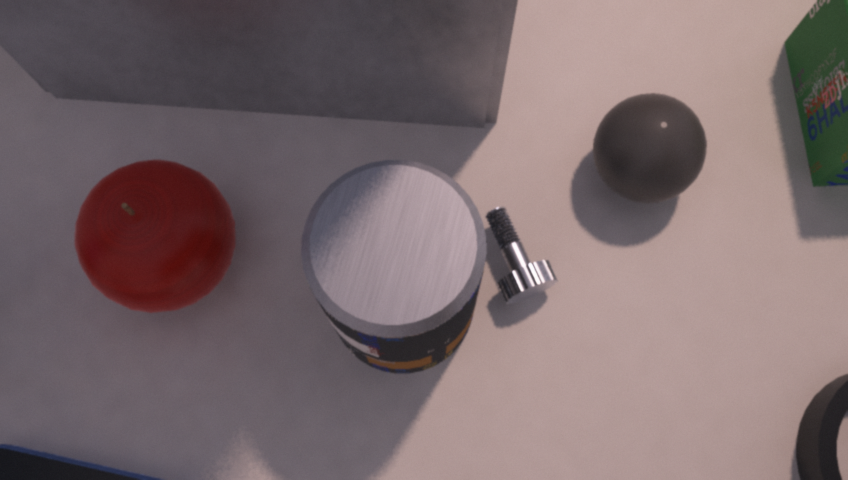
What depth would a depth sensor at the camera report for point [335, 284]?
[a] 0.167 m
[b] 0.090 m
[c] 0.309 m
c
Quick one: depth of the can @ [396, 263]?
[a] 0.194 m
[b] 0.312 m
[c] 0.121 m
b
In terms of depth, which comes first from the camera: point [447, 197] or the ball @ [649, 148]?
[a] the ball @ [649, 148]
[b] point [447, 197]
b
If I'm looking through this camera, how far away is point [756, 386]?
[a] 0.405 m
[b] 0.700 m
a
